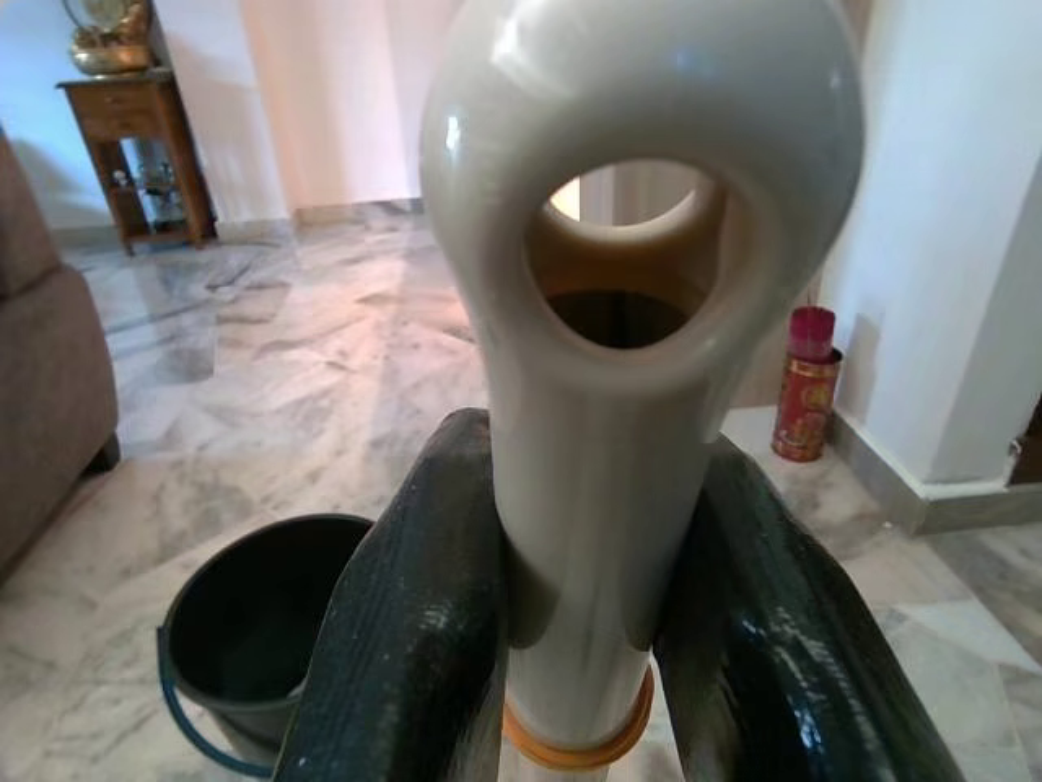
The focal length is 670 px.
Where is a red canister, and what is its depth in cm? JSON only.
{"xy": [806, 382], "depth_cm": 121.6}
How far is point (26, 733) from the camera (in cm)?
89.4
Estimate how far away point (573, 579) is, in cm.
6.8
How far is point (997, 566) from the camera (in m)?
1.046
